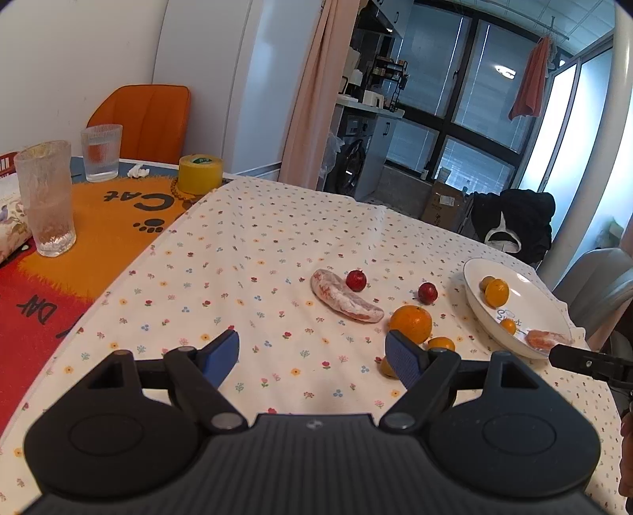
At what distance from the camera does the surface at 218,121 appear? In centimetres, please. 89.6 centimetres
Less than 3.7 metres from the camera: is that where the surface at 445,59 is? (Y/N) Y
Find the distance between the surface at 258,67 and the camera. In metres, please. 0.819 metres
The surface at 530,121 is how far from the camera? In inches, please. 75.9 inches
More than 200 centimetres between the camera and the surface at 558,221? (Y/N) N
